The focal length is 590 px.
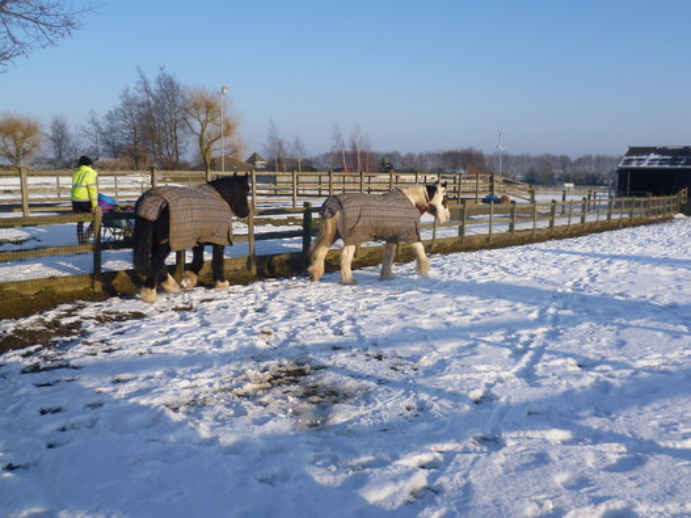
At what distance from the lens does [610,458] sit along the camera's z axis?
3.34 meters

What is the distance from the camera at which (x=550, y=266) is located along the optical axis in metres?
10.6

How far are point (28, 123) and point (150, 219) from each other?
1894 inches

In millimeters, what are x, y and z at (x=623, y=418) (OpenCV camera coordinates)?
(1848, 1064, 3879)

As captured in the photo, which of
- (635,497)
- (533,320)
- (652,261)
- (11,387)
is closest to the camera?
(635,497)

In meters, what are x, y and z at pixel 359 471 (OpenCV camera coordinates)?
(0.08, 1.14, 3.17)

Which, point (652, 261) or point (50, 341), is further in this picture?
point (652, 261)

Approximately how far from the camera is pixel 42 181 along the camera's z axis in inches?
942

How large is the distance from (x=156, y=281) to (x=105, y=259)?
10.3ft

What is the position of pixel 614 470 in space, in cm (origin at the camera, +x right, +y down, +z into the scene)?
(148, 116, 321)

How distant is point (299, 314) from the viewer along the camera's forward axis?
6569 millimetres

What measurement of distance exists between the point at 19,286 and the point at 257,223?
3.96 meters

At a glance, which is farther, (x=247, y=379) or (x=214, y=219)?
(x=214, y=219)

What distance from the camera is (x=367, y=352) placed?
5245mm

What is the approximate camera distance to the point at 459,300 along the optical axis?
735 cm

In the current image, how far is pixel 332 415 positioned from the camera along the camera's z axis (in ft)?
12.9

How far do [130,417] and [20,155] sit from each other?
5053 centimetres

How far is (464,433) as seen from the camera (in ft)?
12.0

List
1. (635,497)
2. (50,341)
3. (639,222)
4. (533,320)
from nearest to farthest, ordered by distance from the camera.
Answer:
(635,497)
(50,341)
(533,320)
(639,222)

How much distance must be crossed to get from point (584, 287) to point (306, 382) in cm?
556

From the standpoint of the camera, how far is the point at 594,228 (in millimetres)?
18939

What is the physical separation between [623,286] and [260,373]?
6.27m

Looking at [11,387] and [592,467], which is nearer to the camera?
[592,467]
